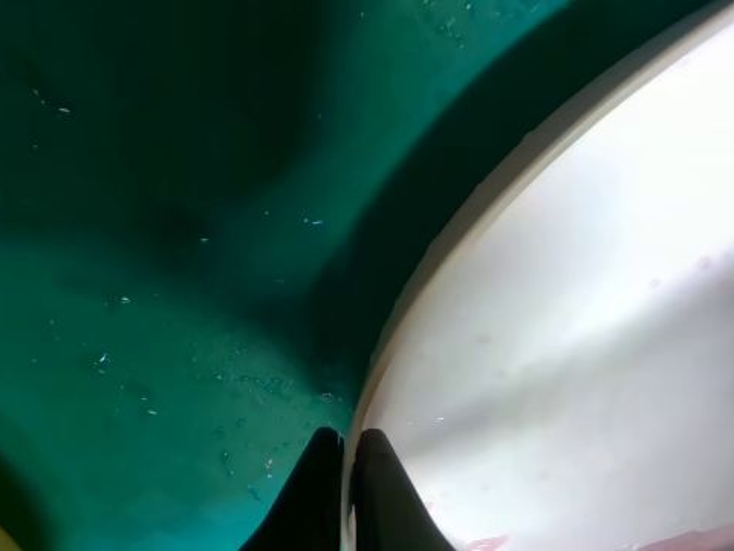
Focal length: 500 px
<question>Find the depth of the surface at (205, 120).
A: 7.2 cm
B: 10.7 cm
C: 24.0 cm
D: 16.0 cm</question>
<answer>A</answer>
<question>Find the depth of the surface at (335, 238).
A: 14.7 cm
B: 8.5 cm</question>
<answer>B</answer>
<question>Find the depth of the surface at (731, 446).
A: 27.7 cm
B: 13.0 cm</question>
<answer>B</answer>
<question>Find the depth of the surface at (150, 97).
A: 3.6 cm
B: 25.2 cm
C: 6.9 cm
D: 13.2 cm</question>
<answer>C</answer>
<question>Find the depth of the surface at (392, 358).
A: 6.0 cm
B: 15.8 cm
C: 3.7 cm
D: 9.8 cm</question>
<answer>D</answer>
